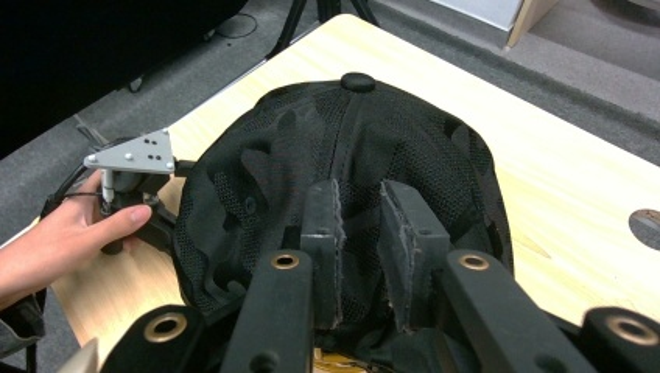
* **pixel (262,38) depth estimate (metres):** 1.65
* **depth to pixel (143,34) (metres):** 1.31
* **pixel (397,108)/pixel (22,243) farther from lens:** pixel (22,243)
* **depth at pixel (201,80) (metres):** 1.52
